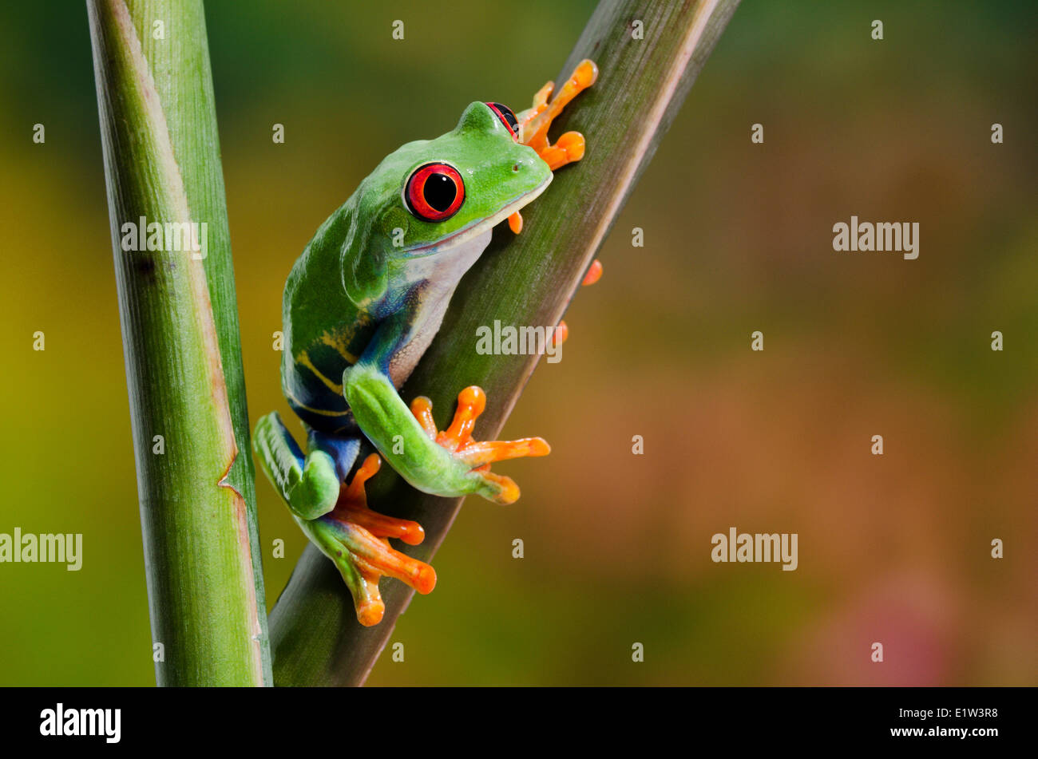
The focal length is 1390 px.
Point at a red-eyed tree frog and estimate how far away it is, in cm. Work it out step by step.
Pixel: (394, 326)
Endpoints: (327, 554), (477, 106)
Span in the image = √((477 - 327)² + (554 - 106)²) = 472 px
Actual span ≈ 6.6 cm
Distance = focal length × actual span / span in the image = 1390 × 6.6 / 472 = 19.4 cm
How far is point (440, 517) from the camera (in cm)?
16.1
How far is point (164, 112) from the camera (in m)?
0.145
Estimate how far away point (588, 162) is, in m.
0.152
